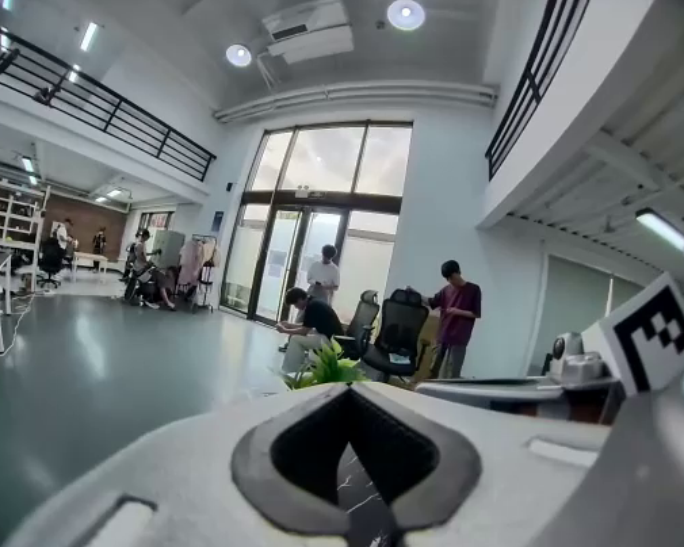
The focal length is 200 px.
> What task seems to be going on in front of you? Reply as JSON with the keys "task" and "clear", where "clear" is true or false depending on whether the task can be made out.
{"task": "no manipulation task is evident; the view shows a large room with people standing and sitting", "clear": false}
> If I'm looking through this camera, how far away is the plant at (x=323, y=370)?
0.45 metres.
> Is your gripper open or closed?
It's hard to tell from this view
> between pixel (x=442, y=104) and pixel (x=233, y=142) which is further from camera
Pixel (x=233, y=142).
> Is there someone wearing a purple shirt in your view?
Yes, a person in a purple shirt is standing on the right side of the room.
